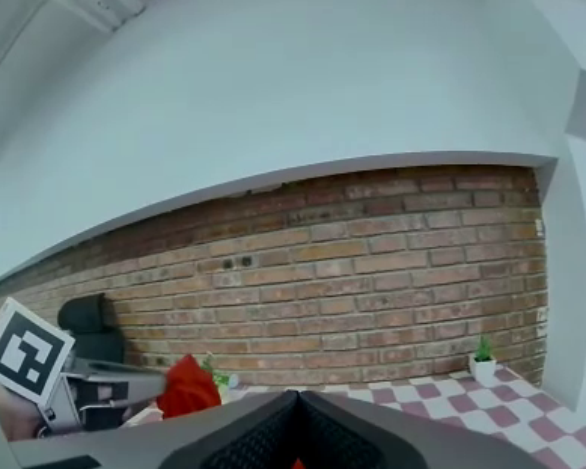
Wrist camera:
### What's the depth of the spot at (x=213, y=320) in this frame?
It's about 0.750 metres away.

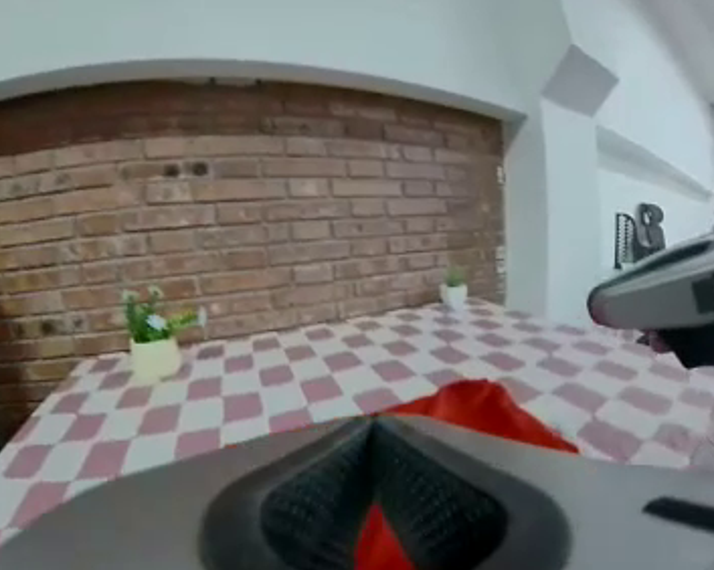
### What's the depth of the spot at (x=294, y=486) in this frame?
It's about 0.072 metres away.

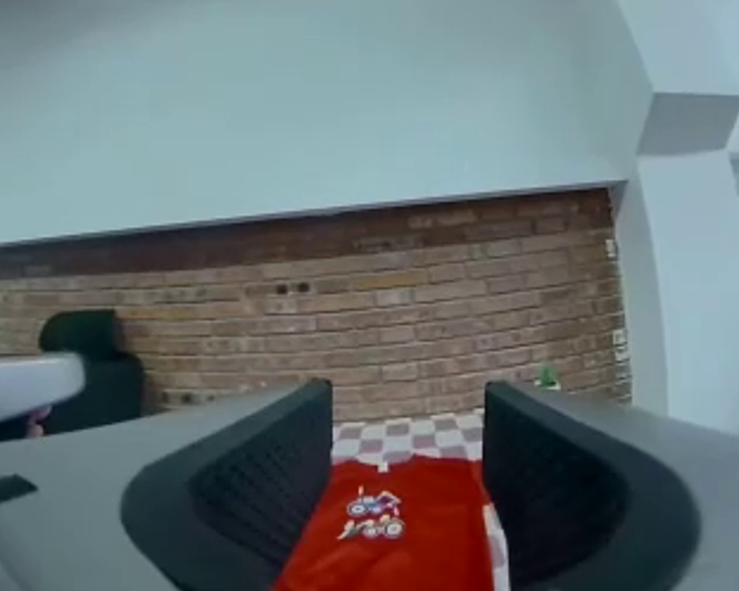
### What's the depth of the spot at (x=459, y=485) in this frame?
It's about 0.737 metres away.

